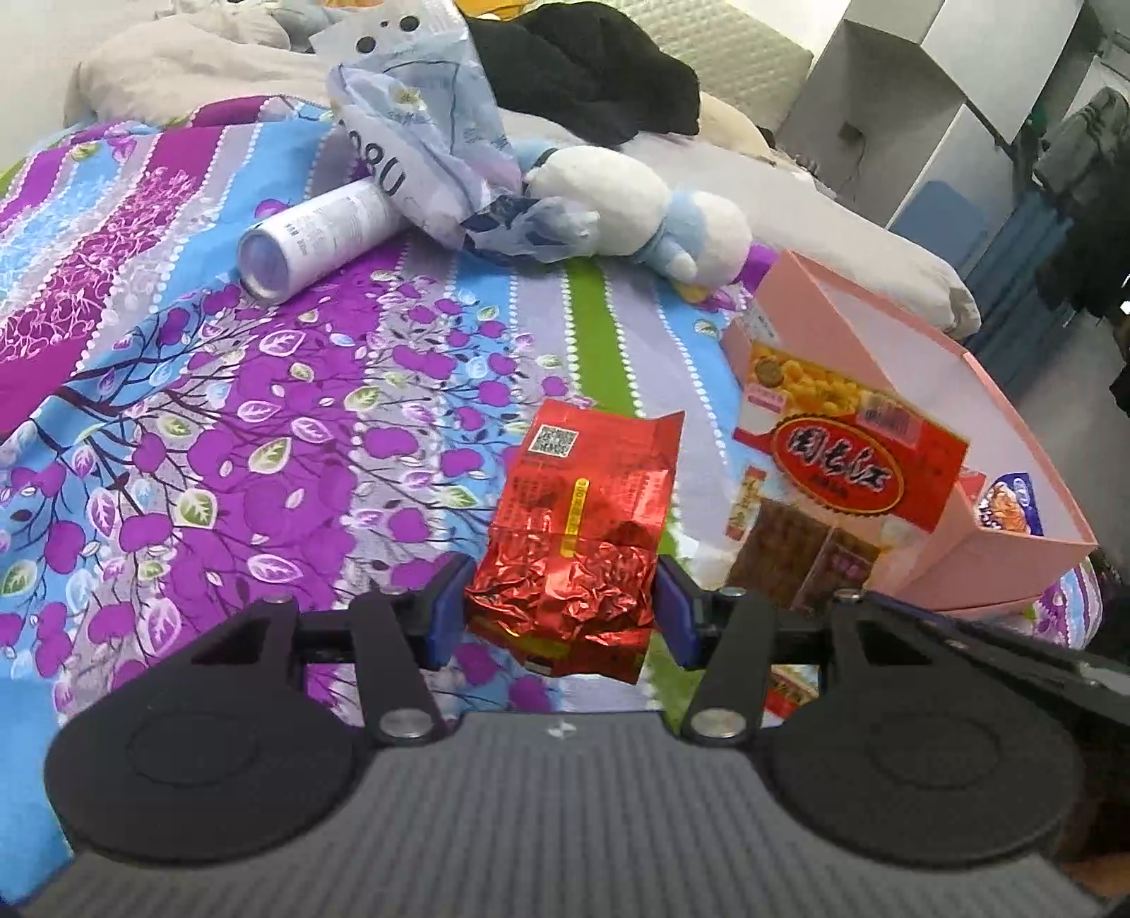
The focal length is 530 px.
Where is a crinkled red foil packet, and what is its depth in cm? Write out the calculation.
Location: (575, 557)
Edge pixels: (491, 527), (656, 550)
Size in the image = √((656 − 491)² + (550 − 527)²) = 167 px
Real size ≈ 4.7 cm
Depth = focal length × real size ÷ size in the image = 530 × 4.7 ÷ 167 = 14.9 cm
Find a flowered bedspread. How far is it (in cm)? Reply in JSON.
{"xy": [283, 424], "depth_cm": 24.3}
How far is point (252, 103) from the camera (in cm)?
40.6
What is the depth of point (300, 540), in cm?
20.9
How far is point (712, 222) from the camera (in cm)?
46.7
